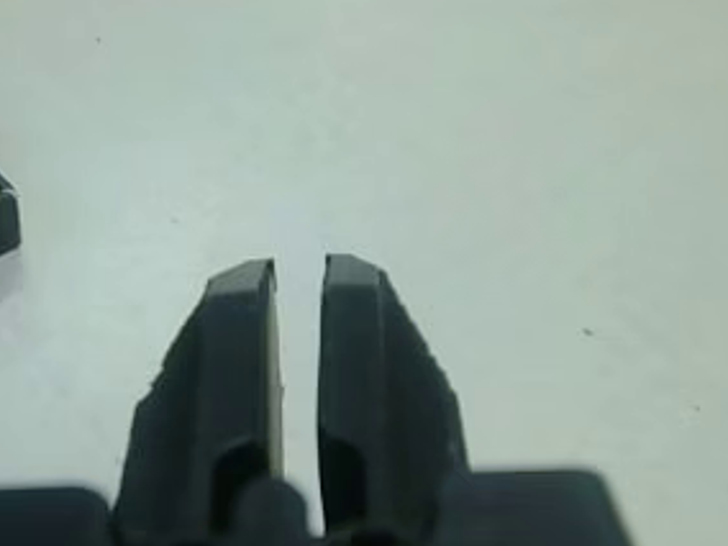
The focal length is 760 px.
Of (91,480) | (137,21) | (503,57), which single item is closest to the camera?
(91,480)

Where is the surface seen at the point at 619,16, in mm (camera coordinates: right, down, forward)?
(122, -123, 385)

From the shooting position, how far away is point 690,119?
343mm

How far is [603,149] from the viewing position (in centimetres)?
31.2

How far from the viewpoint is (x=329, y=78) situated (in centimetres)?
29.3

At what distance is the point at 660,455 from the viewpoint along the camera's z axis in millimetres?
225

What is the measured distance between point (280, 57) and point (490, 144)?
0.087 metres

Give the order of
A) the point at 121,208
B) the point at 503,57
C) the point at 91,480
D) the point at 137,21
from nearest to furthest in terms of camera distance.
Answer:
1. the point at 91,480
2. the point at 121,208
3. the point at 137,21
4. the point at 503,57

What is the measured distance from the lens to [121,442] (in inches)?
7.06

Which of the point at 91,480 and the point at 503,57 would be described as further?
the point at 503,57

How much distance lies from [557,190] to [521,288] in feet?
0.178

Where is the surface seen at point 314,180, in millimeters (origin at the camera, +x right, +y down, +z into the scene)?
(-17, -31, 256)

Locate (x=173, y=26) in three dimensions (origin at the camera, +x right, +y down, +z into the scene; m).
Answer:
(-0.073, -0.094, 0.288)

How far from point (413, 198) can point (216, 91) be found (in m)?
0.080

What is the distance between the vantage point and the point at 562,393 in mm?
229

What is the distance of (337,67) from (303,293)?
11.4 cm

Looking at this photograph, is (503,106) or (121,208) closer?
(121,208)

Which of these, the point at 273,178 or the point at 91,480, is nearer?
the point at 91,480

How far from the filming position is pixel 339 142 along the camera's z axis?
272 mm

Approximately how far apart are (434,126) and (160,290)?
132mm

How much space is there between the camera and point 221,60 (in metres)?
0.283

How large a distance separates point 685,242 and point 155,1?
21.9cm

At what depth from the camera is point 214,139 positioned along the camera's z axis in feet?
0.839
